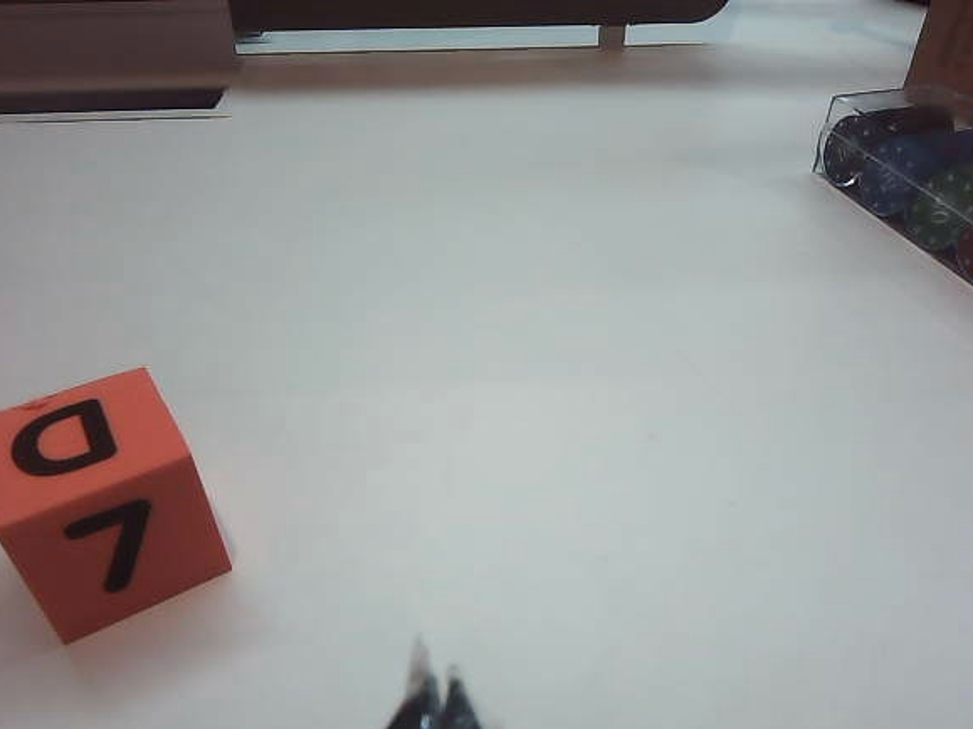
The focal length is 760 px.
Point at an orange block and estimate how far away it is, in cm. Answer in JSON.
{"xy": [103, 498], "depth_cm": 20.6}
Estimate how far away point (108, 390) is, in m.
0.237
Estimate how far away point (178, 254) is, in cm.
40.4
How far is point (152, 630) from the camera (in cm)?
22.9
